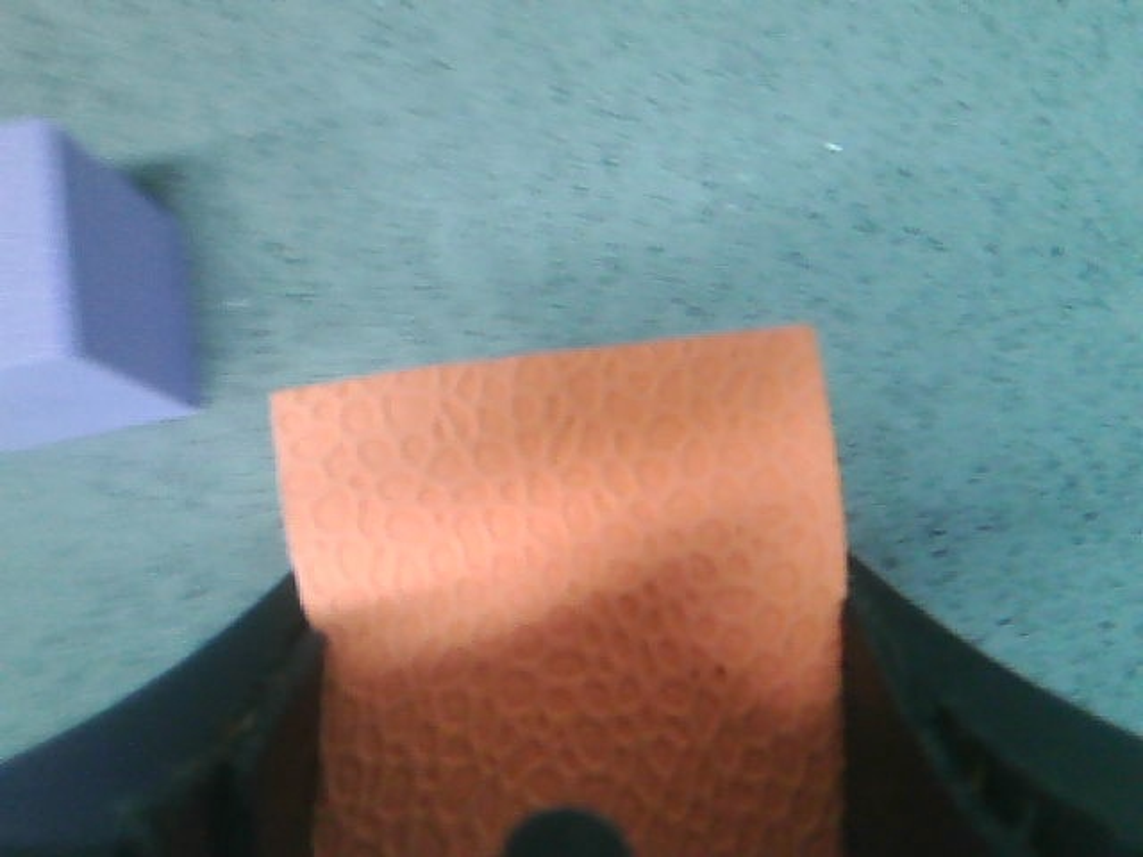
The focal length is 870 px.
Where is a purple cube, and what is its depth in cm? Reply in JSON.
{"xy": [97, 347], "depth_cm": 20.0}
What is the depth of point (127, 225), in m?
0.227
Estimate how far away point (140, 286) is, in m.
0.227
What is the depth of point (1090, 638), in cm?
21.5
